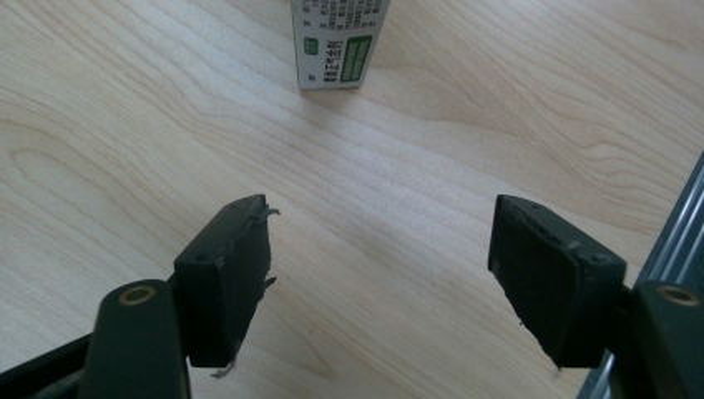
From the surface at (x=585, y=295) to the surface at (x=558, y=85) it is 14.1 centimetres.
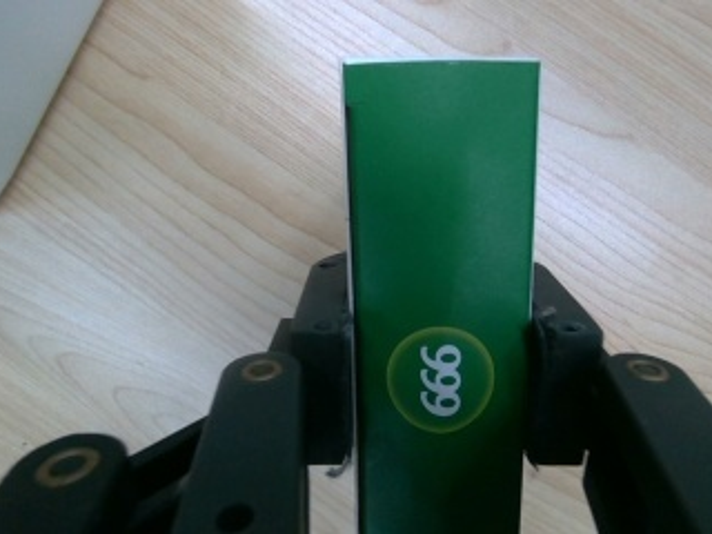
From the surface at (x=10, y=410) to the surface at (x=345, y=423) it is 22.5 centimetres.
